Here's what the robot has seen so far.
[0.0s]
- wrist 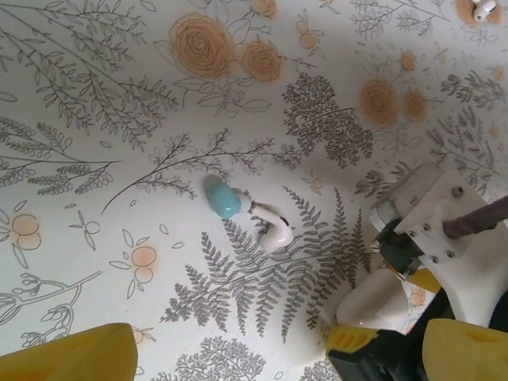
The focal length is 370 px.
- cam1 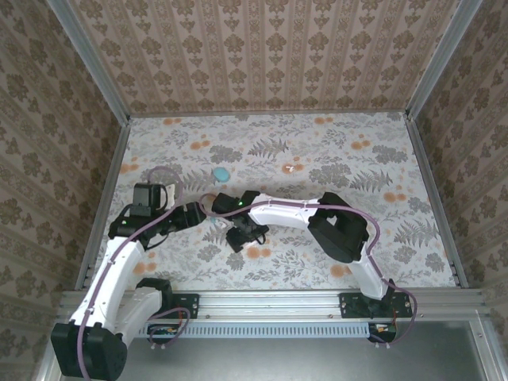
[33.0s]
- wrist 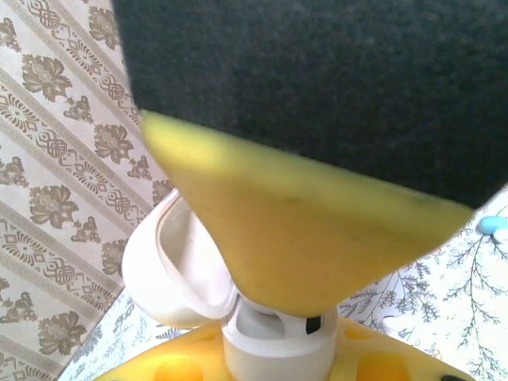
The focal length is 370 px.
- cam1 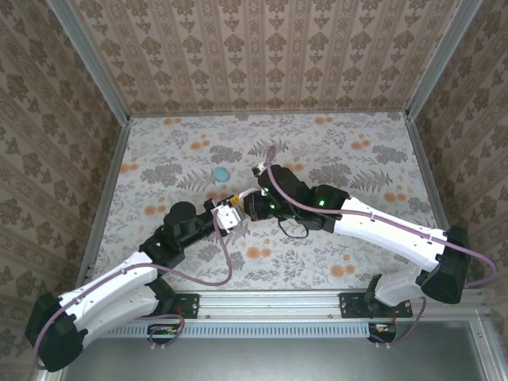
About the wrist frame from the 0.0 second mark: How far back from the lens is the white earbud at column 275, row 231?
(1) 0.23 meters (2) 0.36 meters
(1)
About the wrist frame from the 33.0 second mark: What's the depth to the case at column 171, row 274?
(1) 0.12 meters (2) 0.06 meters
(2)
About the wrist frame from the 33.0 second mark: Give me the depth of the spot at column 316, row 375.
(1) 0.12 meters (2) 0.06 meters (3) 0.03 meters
(2)
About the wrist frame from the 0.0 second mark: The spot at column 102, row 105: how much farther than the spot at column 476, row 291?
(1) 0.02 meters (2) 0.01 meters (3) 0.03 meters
(3)
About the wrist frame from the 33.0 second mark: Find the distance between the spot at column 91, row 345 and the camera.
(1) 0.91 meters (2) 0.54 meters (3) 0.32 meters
(2)
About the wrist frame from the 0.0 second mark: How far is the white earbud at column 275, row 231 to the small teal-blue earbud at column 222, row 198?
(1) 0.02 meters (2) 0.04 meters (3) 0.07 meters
(2)
